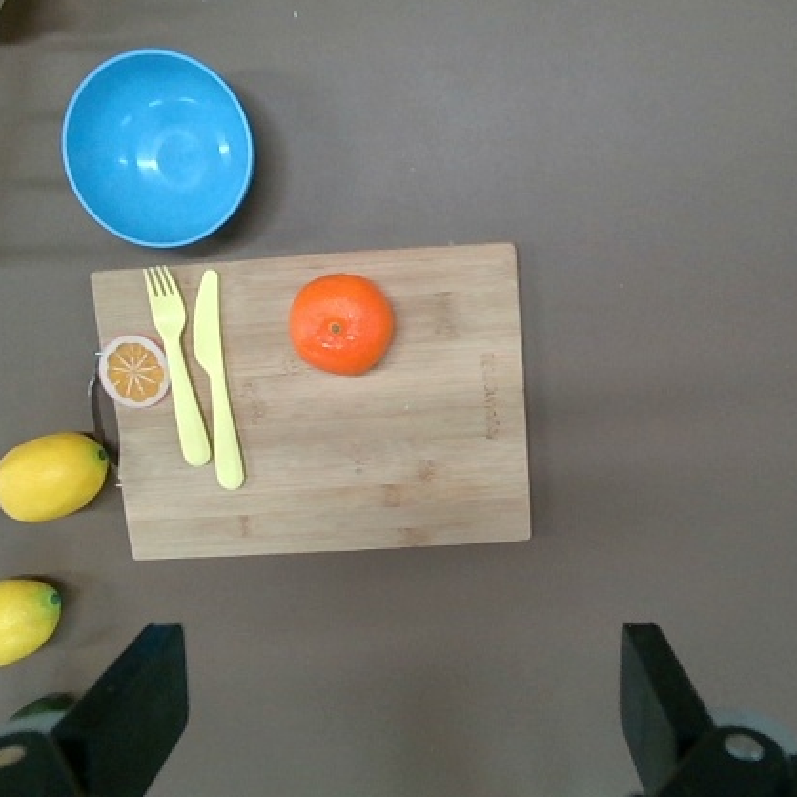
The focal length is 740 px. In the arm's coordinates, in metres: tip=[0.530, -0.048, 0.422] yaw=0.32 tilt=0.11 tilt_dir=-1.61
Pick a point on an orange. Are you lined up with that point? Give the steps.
Orange: at (342, 319)
Going straight down, the gripper lands at: (459, 339)
Gap right in the image ~ -0.079 m
Gap up in the image ~ 0.024 m
Image right, in the arm's axes = (cos(yaw), sin(yaw)) = (cos(0.32), sin(0.32)) = (0.949, 0.315)
Image up, in the arm's axes = (-sin(yaw), cos(yaw)) = (-0.315, 0.949)
Move = gap right * image right + gap up * image up = -0.079 * (0.949, 0.315) + 0.024 * (-0.315, 0.949) = (-0.083, -0.002) m
New position = tip + move = (0.530, -0.048) + (-0.083, -0.002) = (0.447, -0.050) m
Length of the move = sqrt((-0.083)**2 + (-0.002)**2) = 0.083 m
Lined up (within 0.02 m)? 0.083 >= 0.02, so no
